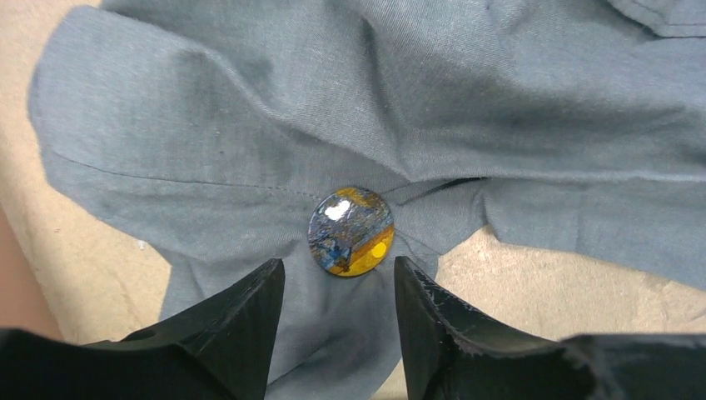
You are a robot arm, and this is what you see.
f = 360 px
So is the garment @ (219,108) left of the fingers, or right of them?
left
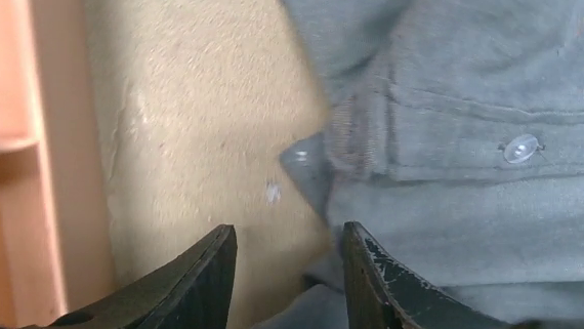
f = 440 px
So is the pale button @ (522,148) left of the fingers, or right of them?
right
